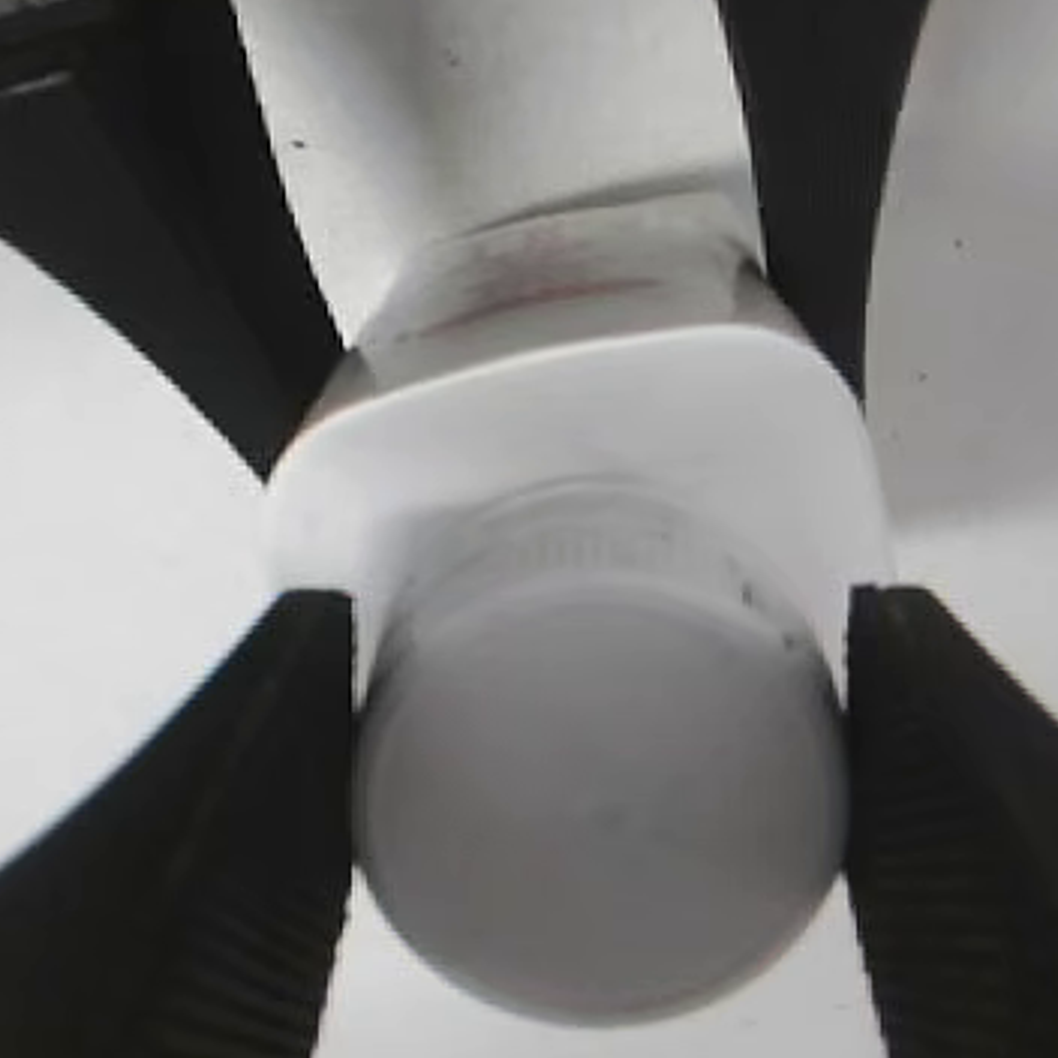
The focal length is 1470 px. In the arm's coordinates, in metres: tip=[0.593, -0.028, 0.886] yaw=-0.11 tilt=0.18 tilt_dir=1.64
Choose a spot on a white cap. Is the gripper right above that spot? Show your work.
White cap: pixel (599, 819)
Where the gripper would land: (606, 702)
Offset right in the picture: about -0.001 m
Offset up in the picture: about -0.003 m
Picture right, in the arm's axes = (cos(yaw), sin(yaw)) = (cos(-0.11), sin(-0.11)) = (0.994, -0.110)
Picture up, in the arm's axes = (-sin(yaw), cos(yaw)) = (0.110, 0.994)
Move = offset right * picture right + offset up * picture up = -0.001 * (0.994, -0.110) + (-0.003) * (0.110, 0.994) = (-0.001, -0.003) m
Target = tip + move = (0.593, -0.028) + (-0.001, -0.003) = (0.592, -0.031) m
Length of the move = sqrt((-0.001)^2 + (-0.003)^2) = 0.003 m
Lined up (within 0.02 m)? 0.003 < 0.02, so yes
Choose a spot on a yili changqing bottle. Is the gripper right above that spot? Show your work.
Yili changqing bottle: pixel (587, 428)
Where the gripper would land: (606, 702)
Offset right in the picture: about -0.002 m
Offset up in the picture: about 0.020 m
Picture right, in the arm's axes = (cos(yaw), sin(yaw)) = (cos(-0.11), sin(-0.11)) = (0.994, -0.110)
Picture up, in the arm's axes = (-sin(yaw), cos(yaw)) = (0.110, 0.994)
Move = offset right * picture right + offset up * picture up = -0.002 * (0.994, -0.110) + 0.020 * (0.110, 0.994) = (0.000, 0.020) m
Target = tip + move = (0.593, -0.028) + (0.000, 0.020) = (0.593, -0.008) m
Length of the move = sqrt(0.000^2 + 0.020^2) = 0.02000 m
Lined up (within 0.02 m)? 0.02000 >= 0.02, so no
